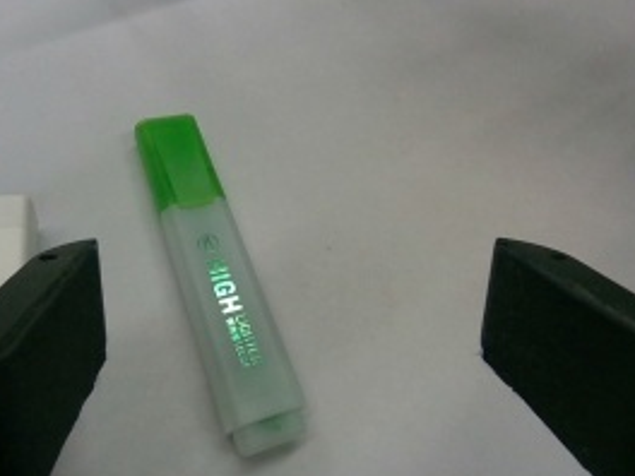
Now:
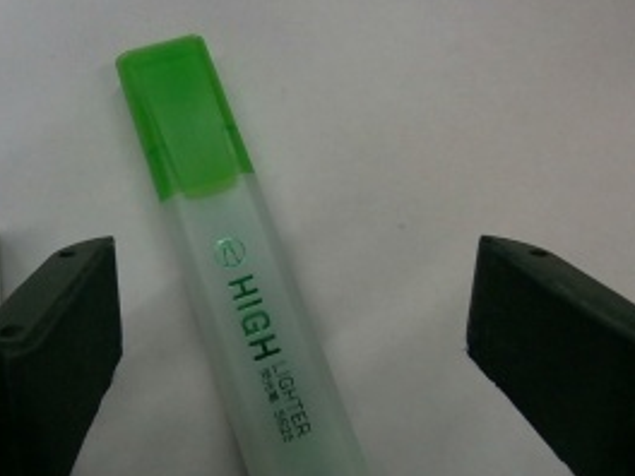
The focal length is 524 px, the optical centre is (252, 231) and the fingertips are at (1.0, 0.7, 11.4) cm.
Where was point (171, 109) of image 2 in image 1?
[172, 153]
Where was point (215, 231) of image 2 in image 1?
[198, 229]
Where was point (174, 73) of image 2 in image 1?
[174, 134]
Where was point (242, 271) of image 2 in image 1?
[217, 256]
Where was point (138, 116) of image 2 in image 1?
[147, 158]
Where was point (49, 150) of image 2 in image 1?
[81, 179]
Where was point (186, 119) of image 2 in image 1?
[181, 160]
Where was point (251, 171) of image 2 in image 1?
[224, 198]
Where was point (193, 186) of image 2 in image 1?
[184, 200]
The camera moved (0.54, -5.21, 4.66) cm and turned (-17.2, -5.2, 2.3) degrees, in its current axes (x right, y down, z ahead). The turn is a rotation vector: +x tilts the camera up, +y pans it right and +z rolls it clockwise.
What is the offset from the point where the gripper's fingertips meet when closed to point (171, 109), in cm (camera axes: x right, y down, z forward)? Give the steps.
Match in image 1: (172, 153)
Lens distortion: small
Without the rotation = (172, 153) rotated by (17.2, 5.2, -2.3) degrees = (209, -16)
Parallax in y = -16 - 109 = -125 px
Pixels from centre = -16 - 231 = -247 px
Depth = (focal length * move down - pixels from centre * move ahead) / parallax = (524 * (-5.21) - (-247) * 4.66) / (-125) = (-2730.04 - (-1151.02)) / (-125) = -1579.02 / (-125) = 12.6 cm
Right of the camera = (x - centre x) * depth / focal length = (171 - 252) * 12.6 / 524 = -1.9 cm
Down from the camera = (y - centre y) * depth / focal length = (109 - 231) * 12.6 / 524 = -2.9 cm
Offset = (right, down, depth) - fingertips = (-1.9, -2.9, 12.6) - (1.0, 0.7, 11.4) = (-2.9, -3.6, 1.2) cm
If I closed now, would that point be between the fingertips? no
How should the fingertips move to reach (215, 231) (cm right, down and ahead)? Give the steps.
Match in image 1: (198, 229)
Lens distortion: small
Without the rotation = (198, 229) rotated by (17.2, 5.2, -2.3) degrees = (241, 68)
Parallax in y = 68 - 231 = -163 px
Pixels from centre = 68 - 231 = -163 px
Depth = (focal length * move down - pixels from centre * move ahead) / parallax = (524 * (-5.21) - (-163) * 4.66) / (-163) = (-2730.04 - (-759.58)) / (-163) = -1970.46 / (-163) = 12.1 cm
Right of the camera = (x - centre x) * depth / focal length = (215 - 252) * 12.1 / 524 = -0.9 cm
Down from the camera = (y - centre y) * depth / focal length = (231 - 231) * 12.1 / 524 = 0.0 cm
Offset = (right, down, depth) - fingertips = (-0.9, 0.0, 12.1) - (1.0, 0.7, 11.4) = (-1.9, -0.7, 0.7) cm
If I closed now, would that point be between the fingertips? maybe
